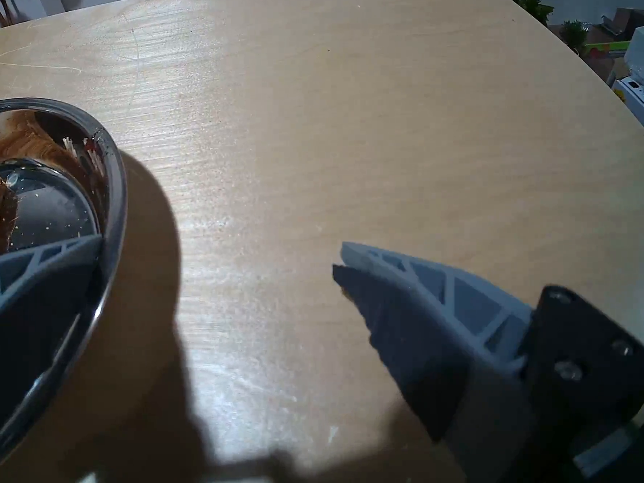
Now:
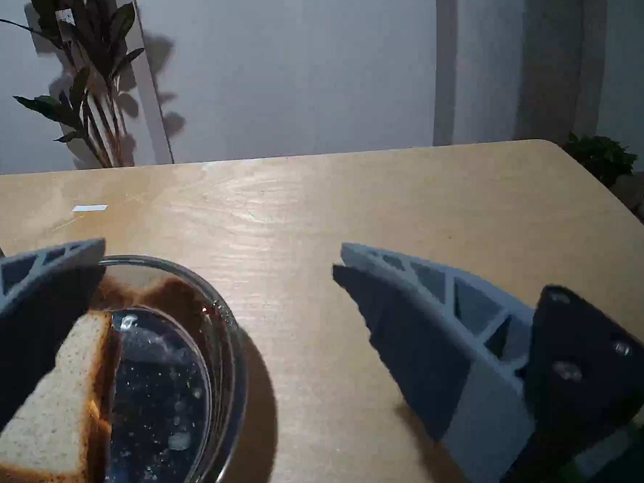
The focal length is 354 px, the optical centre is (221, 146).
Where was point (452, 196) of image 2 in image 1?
[335, 11]
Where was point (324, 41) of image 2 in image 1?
out of view
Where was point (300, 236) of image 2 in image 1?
[165, 67]
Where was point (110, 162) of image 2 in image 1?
hidden
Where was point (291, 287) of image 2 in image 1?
[149, 118]
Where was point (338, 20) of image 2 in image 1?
out of view
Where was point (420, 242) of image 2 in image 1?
[294, 57]
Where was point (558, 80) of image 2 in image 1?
out of view
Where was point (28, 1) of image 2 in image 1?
out of view
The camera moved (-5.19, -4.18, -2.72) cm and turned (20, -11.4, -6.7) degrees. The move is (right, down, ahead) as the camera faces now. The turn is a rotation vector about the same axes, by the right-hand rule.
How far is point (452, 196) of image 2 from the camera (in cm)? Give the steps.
Match in image 1: (335, 11)
Lens distortion: too large to triangulate
Depth ≈ 29.8 cm
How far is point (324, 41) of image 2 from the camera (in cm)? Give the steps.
Match in image 1: out of view, so can't triangulate
Depth ≈ 140.9 cm
